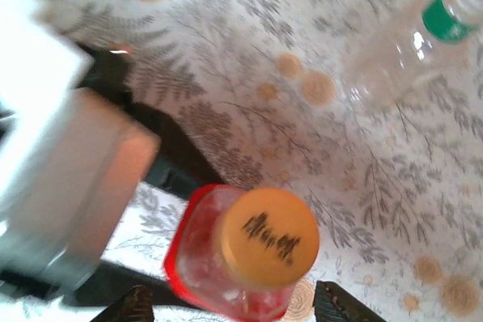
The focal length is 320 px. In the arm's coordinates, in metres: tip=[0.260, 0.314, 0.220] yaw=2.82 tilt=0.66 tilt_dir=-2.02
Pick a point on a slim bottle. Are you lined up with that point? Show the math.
Slim bottle: pixel (423, 41)
Where the gripper would land if lowered straight down: (227, 290)
Gap right in the picture ≈ 0.155 m
Gap up in the picture ≈ 0.168 m
Picture right, in the arm's axes = (cos(yaw), sin(yaw)) = (cos(2.82), sin(2.82)) = (-0.949, 0.316)
Picture up, in the arm's axes = (-sin(yaw), cos(yaw)) = (-0.316, -0.949)
Move = gap right · picture right + gap up · picture up = 0.155 · (-0.949, 0.316) + 0.168 · (-0.316, -0.949) = (-0.200, -0.110) m
New position = tip + move = (0.260, 0.314) + (-0.200, -0.110) = (0.060, 0.204) m
Length of the move = √((-0.200)² + (-0.110)²) = 0.228 m
Lined up (within 0.02 m)? 0.228 ≥ 0.02, so no
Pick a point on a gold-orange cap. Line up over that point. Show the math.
Gold-orange cap: pixel (269, 239)
Where the gripper would land if lowered straight down: (227, 290)
Gap right in the picture ≈ 0.009 m
Gap up in the picture ≈ 0.018 m
Picture right, in the arm's axes = (cos(yaw), sin(yaw)) = (cos(2.82), sin(2.82)) = (-0.949, 0.316)
Picture up, in the arm's axes = (-sin(yaw), cos(yaw)) = (-0.316, -0.949)
Move = gap right · picture right + gap up · picture up = 0.009 · (-0.949, 0.316) + 0.018 · (-0.316, -0.949) = (-0.014, -0.014) m
New position = tip + move = (0.260, 0.314) + (-0.014, -0.014) = (0.246, 0.300) m
Length of the move = √((-0.014)² + (-0.014)²) = 0.01980 m
Lined up before moving (within 0.02 m)? 0.01980 < 0.02, so yes
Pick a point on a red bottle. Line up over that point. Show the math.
Red bottle: pixel (243, 247)
Where the gripper would land if lowered straight down: (227, 290)
Gap right in the picture ≈ 0.002 m
Gap up in the picture ≈ 0.015 m
Picture right, in the arm's axes = (cos(yaw), sin(yaw)) = (cos(2.82), sin(2.82)) = (-0.949, 0.316)
Picture up, in the arm's axes = (-sin(yaw), cos(yaw)) = (-0.316, -0.949)
Move = gap right · picture right + gap up · picture up = 0.002 · (-0.949, 0.316) + 0.015 · (-0.316, -0.949) = (-0.007, -0.014) m
New position = tip + move = (0.260, 0.314) + (-0.007, -0.014) = (0.253, 0.300) m
Length of the move = √((-0.007)² + (-0.014)²) = 0.016 m
Lined up before moving (within 0.02 m)? 0.016 < 0.02, so yes
